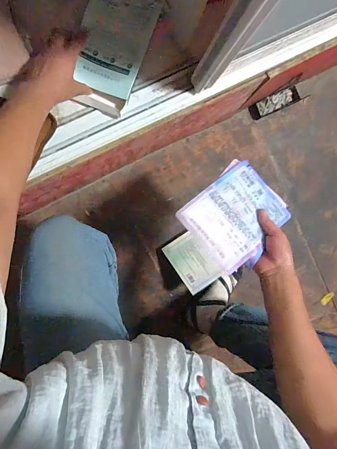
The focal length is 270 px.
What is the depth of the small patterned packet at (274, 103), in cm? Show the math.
Edges: (249, 114), (298, 92)
Real span ~ 15.2 cm
Apparent span = sqrt((298 - 249)**2 + (114 - 92)**2) = 54 px
Depth = focal length * real span / apparent span = 270 * 15.2 / 54 = 76.0 cm
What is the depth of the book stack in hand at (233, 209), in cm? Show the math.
Edges: (203, 249), (271, 188)
Real span ~ 15.7 cm
Apparent span = sqrt((271 - 203)**2 + (249 - 188)**2) = 91 px
Depth = focal length * real span / apparent span = 270 * 15.7 / 91 = 46.6 cm
